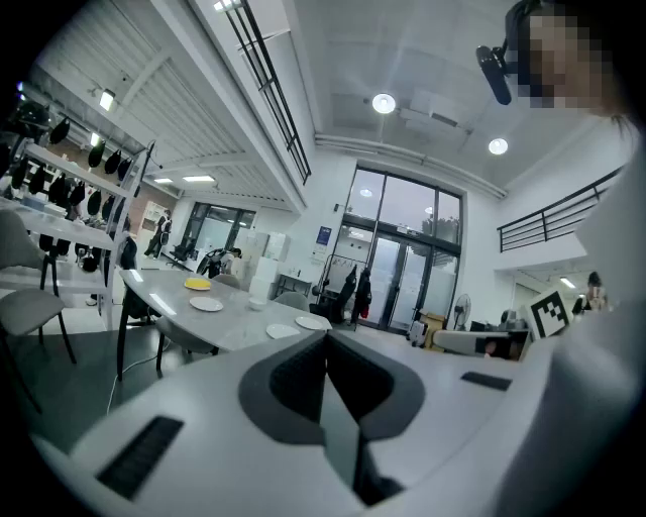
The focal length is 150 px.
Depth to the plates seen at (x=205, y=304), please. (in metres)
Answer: about 0.579m
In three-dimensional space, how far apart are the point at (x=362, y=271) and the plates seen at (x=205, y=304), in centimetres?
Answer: about 318.0cm
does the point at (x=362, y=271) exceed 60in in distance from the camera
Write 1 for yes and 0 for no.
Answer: 1
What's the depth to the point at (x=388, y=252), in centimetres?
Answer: about 380.9cm
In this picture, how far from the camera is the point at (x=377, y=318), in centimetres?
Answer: about 359.6cm
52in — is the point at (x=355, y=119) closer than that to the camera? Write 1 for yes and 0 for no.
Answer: 0
